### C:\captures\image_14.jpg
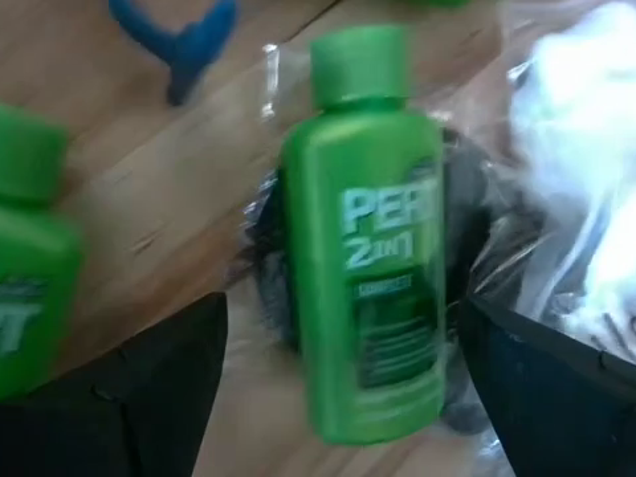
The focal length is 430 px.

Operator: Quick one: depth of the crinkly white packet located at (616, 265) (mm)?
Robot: 129
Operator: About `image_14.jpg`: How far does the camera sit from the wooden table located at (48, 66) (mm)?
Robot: 89
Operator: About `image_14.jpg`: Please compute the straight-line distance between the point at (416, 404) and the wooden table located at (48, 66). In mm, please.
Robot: 116
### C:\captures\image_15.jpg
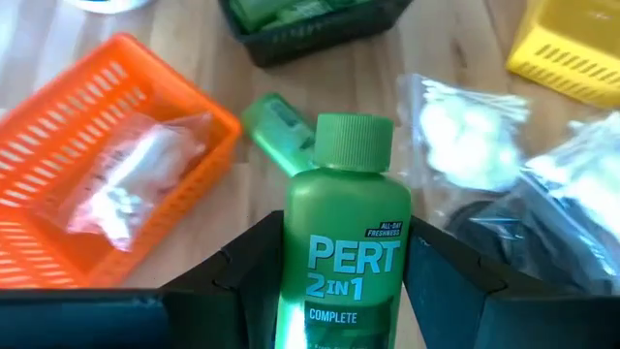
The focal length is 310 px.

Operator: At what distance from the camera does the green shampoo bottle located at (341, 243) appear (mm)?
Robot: 85
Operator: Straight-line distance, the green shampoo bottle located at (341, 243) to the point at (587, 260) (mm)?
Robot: 216
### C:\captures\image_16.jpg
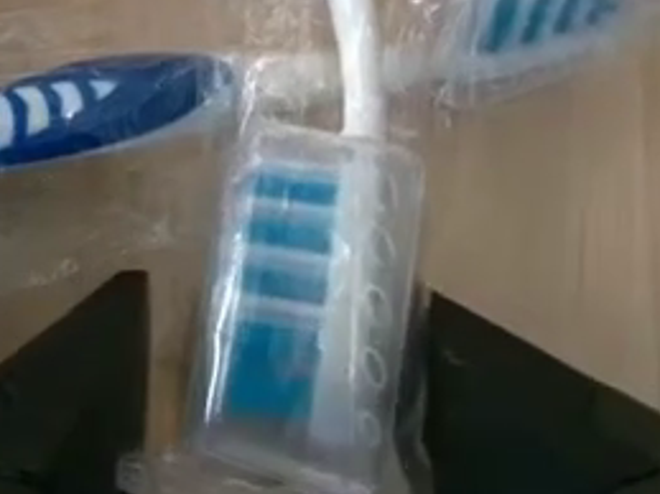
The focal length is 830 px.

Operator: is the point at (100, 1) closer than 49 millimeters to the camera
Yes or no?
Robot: no
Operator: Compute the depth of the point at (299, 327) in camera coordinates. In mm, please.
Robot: 94
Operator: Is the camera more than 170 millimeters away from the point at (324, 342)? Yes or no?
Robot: no
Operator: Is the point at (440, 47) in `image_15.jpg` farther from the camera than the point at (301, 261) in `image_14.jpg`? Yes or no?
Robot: yes
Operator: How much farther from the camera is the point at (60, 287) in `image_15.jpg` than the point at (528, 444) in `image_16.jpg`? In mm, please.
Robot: 116
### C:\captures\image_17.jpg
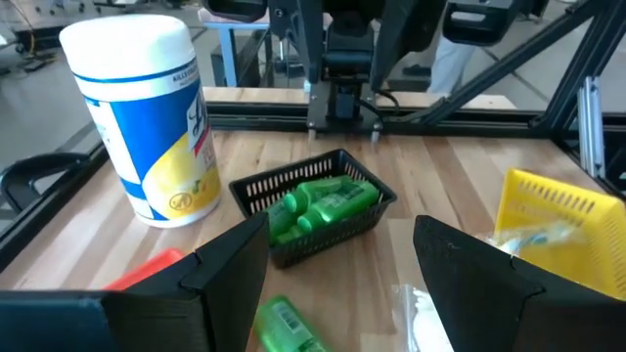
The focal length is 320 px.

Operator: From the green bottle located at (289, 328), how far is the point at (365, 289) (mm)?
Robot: 91
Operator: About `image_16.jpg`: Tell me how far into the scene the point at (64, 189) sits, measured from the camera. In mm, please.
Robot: 103
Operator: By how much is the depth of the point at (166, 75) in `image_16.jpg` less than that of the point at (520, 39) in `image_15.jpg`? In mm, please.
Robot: 158
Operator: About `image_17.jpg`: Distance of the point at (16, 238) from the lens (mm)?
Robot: 339
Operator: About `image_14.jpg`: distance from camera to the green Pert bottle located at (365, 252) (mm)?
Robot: 96
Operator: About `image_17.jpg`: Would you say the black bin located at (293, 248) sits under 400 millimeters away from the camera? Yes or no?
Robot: yes
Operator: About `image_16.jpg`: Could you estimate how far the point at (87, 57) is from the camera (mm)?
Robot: 107
